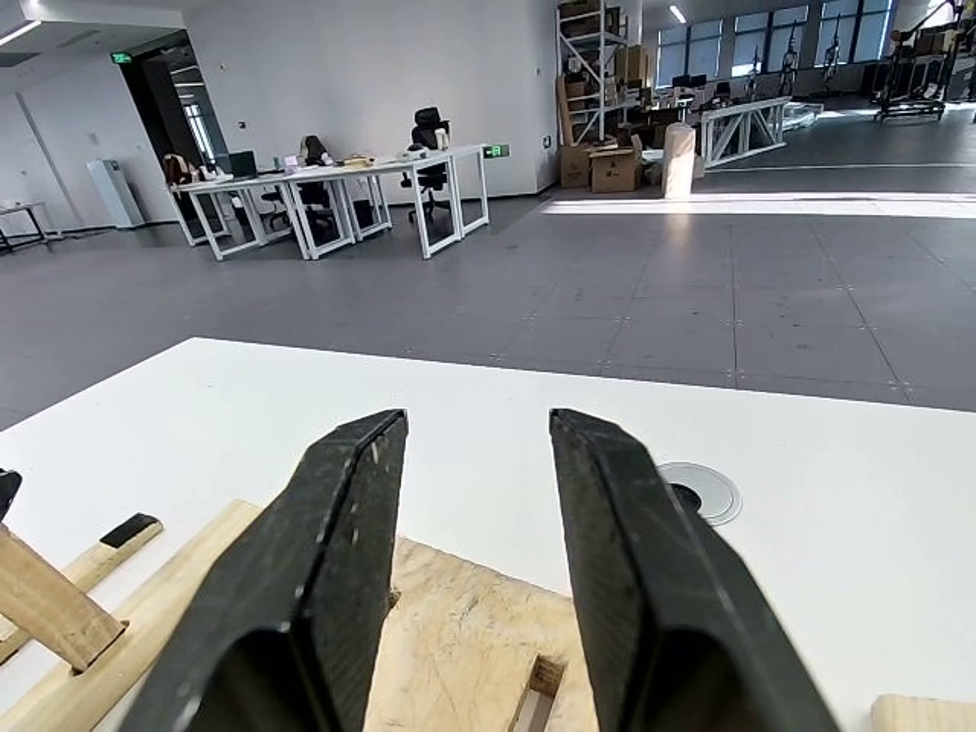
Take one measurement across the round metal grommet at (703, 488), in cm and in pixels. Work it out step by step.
Real size: about 5.0 cm
Opposite edges: (673, 464), (736, 515)
Size in pixels = sqrt((736 - 673)^2 + (515 - 464)^2) = 81 px
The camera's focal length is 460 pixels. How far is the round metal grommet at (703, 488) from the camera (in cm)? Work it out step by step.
Depth = focal length * real size / size in pixels = 460 * 5.0 / 81 = 28.4 cm
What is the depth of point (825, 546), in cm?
25.1
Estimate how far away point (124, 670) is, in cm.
22.9
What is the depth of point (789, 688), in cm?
5.0
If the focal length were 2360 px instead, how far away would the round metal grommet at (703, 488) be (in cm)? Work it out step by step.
Depth = focal length * real size / size in pixels = 2360 * 5.0 / 81 = 145.7 cm
